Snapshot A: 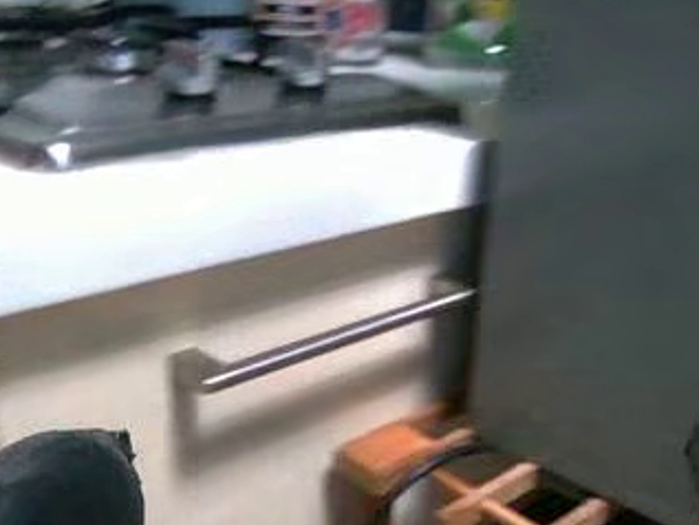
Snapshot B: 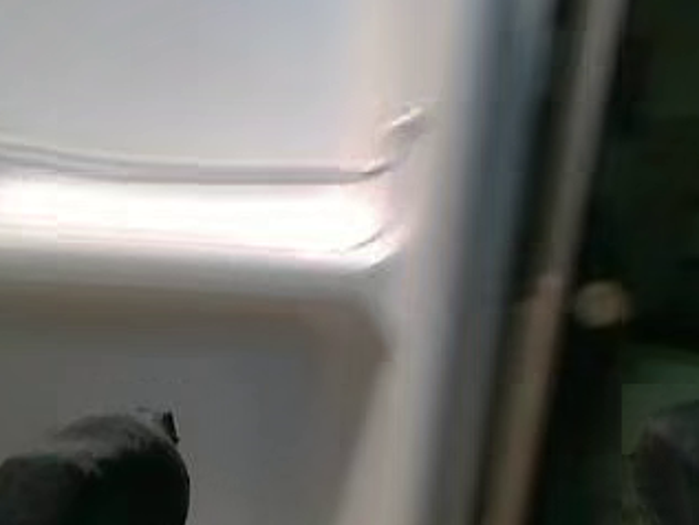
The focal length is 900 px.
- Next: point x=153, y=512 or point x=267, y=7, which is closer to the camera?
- Pretty sure it's point x=153, y=512.
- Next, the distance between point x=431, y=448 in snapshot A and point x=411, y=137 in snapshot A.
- My estimate is 17.0 cm.
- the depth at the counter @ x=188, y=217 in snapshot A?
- Depth: 36.3 cm.
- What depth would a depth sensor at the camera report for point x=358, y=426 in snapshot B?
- I'd say 23.7 cm.
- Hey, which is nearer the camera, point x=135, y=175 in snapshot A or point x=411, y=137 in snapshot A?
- The closer one is point x=135, y=175 in snapshot A.
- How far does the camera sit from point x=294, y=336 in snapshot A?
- 44.0 cm, roughly.
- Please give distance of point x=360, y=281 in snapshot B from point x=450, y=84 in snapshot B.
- Roughly 5.0 cm in a straight line.
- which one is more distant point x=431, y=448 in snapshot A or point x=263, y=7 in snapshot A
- Point x=263, y=7 in snapshot A, it's more distant.
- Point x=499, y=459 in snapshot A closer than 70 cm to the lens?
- Yes
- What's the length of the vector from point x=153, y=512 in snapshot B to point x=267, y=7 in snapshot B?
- Approximately 15.2 cm.
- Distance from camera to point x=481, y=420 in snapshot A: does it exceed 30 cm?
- Yes
